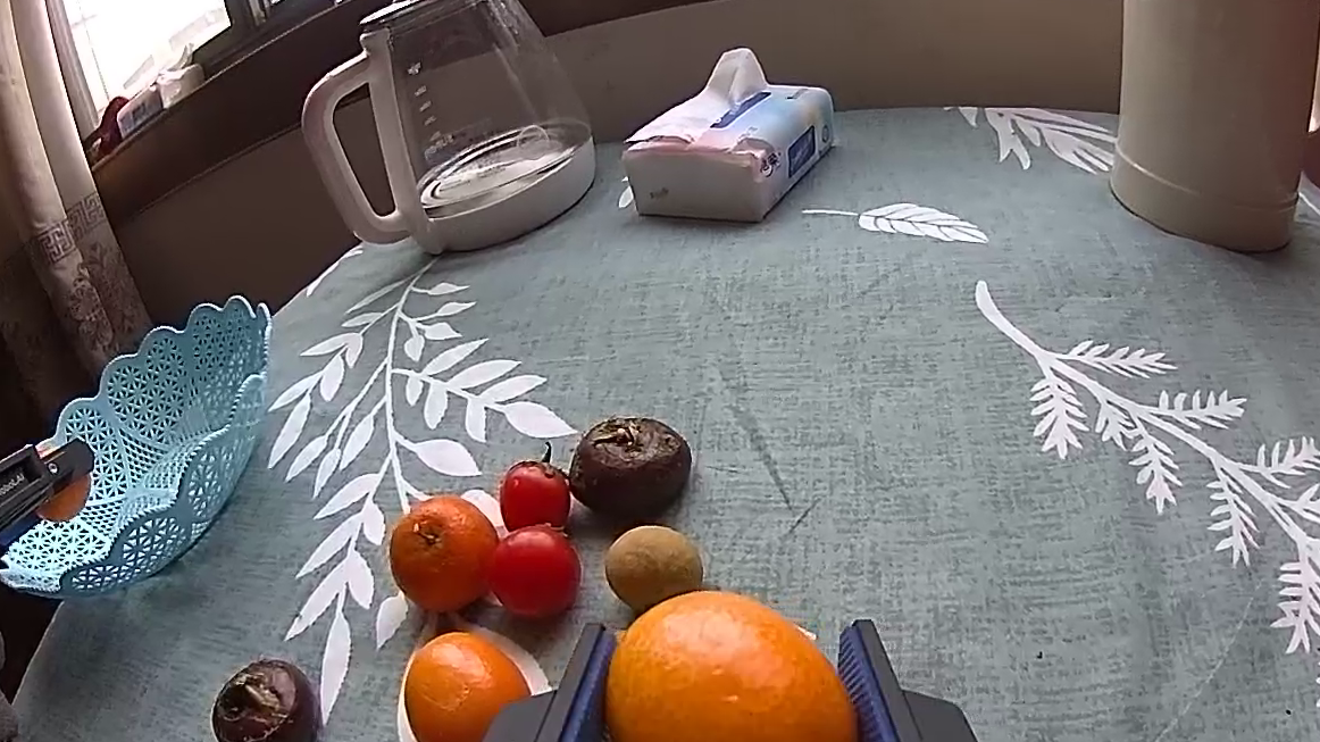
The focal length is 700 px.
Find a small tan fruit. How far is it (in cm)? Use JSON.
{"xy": [653, 568], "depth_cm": 20.3}
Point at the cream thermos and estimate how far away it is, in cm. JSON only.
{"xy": [1213, 43], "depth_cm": 24.6}
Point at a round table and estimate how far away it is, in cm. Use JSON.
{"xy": [963, 418], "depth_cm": 25.0}
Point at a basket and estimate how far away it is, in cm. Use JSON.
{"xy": [168, 441], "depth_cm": 33.7}
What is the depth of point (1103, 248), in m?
0.311
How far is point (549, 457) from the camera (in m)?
0.275
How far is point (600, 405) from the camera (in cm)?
29.4
